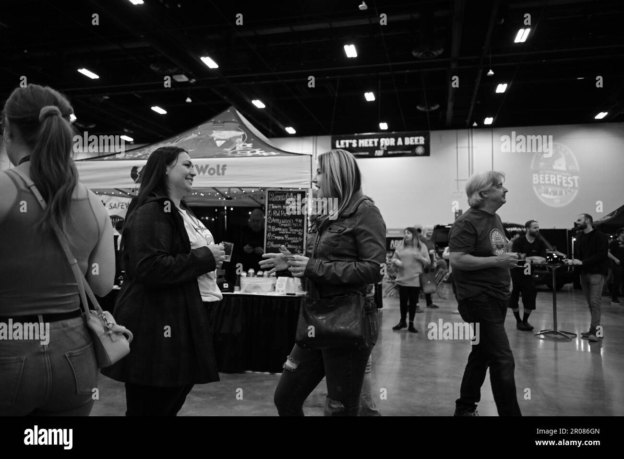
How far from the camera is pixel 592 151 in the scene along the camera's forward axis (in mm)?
14383

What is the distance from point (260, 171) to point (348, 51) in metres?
5.87

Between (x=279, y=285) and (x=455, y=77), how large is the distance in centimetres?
791

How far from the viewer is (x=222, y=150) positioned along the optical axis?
16.1ft

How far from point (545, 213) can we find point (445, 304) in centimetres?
709

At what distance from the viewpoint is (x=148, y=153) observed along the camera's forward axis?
5051 mm

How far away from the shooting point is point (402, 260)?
266 inches

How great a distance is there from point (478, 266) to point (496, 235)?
0.31 m

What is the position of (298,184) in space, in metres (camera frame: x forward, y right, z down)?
(4.41, -0.14, -0.48)

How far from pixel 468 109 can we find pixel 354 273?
12.6m

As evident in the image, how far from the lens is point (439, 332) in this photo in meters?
6.59

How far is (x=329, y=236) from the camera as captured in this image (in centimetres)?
191

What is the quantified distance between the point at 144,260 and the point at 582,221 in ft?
22.0

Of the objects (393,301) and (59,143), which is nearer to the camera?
(59,143)

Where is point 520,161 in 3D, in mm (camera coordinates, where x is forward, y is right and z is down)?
(14945, 7522, -2450)

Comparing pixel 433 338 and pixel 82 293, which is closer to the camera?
pixel 82 293

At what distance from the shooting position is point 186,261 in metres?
1.70

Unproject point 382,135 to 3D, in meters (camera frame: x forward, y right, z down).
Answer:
(9.30, 1.59, -2.12)

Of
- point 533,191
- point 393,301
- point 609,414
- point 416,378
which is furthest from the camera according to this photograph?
point 533,191

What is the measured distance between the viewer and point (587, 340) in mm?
6016

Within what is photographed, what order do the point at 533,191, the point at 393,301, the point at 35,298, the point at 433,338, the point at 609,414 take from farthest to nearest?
the point at 533,191 > the point at 393,301 > the point at 433,338 > the point at 609,414 > the point at 35,298

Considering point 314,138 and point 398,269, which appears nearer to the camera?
point 398,269

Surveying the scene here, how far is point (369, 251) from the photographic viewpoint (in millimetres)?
1818
